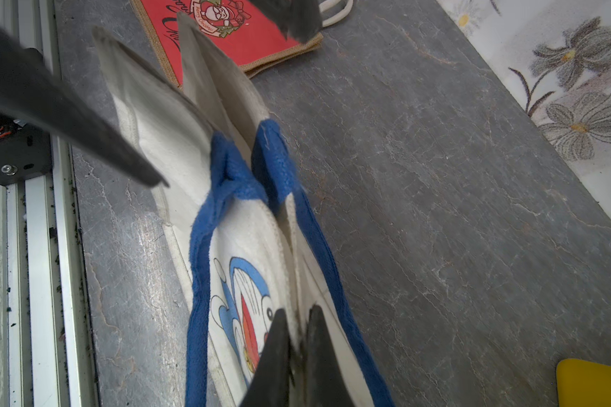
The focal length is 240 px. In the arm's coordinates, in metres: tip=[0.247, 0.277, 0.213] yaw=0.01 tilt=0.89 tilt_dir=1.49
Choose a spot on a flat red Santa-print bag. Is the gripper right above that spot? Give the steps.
Flat red Santa-print bag: pixel (230, 23)
Spot straight below the gripper: (277, 310)
Gap right in the picture ≈ -0.096 m
Gap up in the picture ≈ 0.405 m
Picture right, in the arm's axes = (cos(yaw), sin(yaw)) = (cos(0.01), sin(0.01)) = (1.000, 0.010)
Picture up, in the arm's axes = (-sin(yaw), cos(yaw)) = (-0.010, 1.000)
Move = gap right * picture right + gap up * picture up = -0.096 * (1.000, 0.010) + 0.405 * (-0.010, 1.000) = (-0.100, 0.404) m
Target = tip + move = (0.247, 0.277) + (-0.100, 0.404) = (0.147, 0.681) m
Length of the move = sqrt((-0.100)^2 + 0.404^2) = 0.416 m
Lined up (within 0.02 m)? 0.416 >= 0.02, so no
